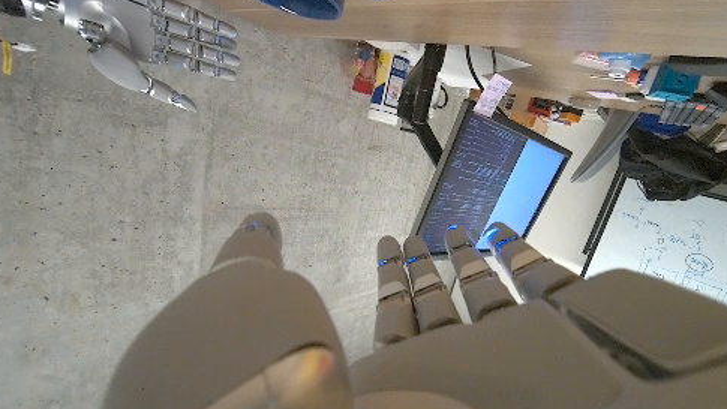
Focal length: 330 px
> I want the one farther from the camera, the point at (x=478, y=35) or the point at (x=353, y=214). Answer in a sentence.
The point at (x=353, y=214) sits farther back.
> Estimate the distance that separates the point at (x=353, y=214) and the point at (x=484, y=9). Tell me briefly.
Close to 1.111m.
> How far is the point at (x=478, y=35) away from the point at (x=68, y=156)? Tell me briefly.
Best guess: 0.903m.
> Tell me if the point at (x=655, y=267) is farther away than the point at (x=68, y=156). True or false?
True
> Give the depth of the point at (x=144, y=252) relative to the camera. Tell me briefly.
0.957m.
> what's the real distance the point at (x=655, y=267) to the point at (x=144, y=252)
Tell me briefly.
Approximately 2.118m.
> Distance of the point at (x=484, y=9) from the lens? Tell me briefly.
Approximately 0.475m.
